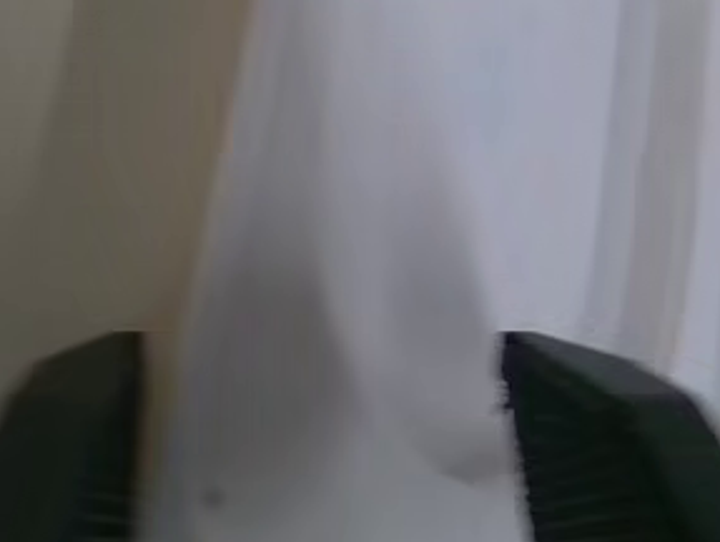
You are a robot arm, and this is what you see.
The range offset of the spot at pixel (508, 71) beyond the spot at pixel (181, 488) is 4.5 cm.
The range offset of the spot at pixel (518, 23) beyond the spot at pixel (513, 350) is 4.6 cm.
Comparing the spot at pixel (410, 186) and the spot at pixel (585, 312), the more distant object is the spot at pixel (585, 312).
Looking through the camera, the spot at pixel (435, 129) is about 13.2 cm away.
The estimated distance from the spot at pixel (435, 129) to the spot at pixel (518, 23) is 2.6 cm.
